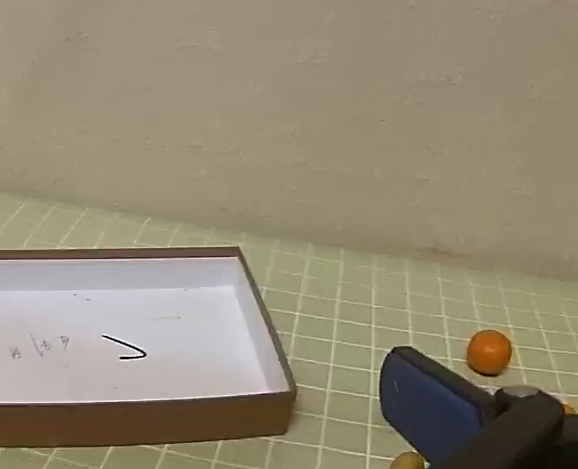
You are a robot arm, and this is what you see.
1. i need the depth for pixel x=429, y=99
About 693 mm
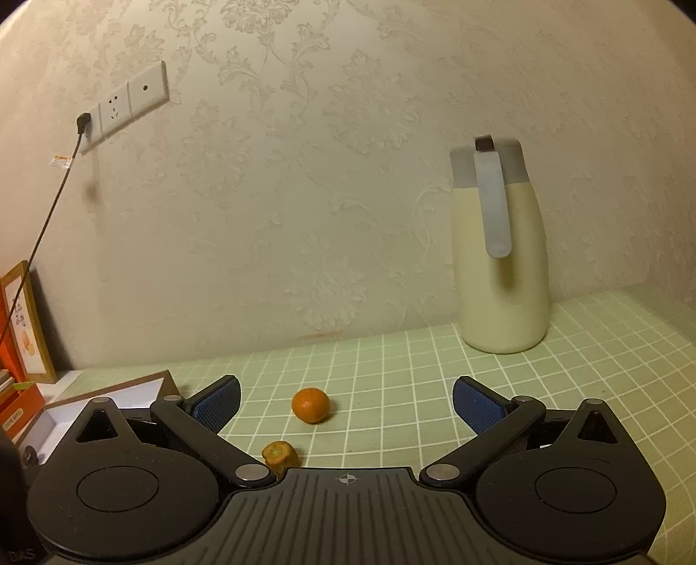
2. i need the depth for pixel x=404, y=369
About 421 mm
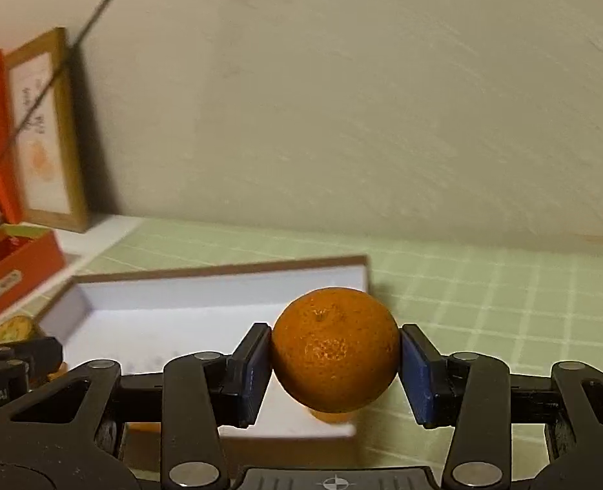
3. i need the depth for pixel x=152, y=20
About 603 mm
